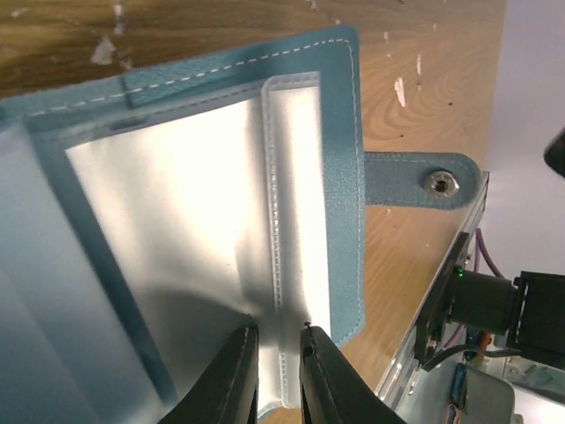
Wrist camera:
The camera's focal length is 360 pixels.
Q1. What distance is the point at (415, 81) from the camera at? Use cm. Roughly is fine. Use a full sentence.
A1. The point at (415, 81) lies at roughly 22 cm from the camera.

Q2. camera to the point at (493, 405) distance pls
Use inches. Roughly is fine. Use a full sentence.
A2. The point at (493, 405) is at a depth of 34 in.

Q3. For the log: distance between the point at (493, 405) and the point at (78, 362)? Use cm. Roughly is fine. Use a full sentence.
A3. The segment joining the point at (493, 405) and the point at (78, 362) has a length of 106 cm.

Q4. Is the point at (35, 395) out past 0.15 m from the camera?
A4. No.

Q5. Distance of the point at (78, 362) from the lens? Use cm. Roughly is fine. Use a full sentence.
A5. Seen from the camera, the point at (78, 362) lies at a depth of 7 cm.

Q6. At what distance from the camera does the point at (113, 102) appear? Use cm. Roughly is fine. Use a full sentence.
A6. Looking through the camera, the point at (113, 102) is about 6 cm away.

